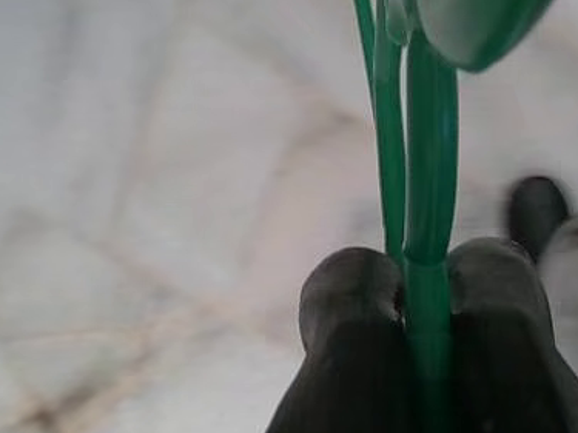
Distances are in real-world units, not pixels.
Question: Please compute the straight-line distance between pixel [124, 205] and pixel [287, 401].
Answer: 600 mm

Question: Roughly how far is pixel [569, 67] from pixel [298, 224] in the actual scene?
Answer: 287 mm

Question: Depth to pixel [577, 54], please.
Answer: 532 mm

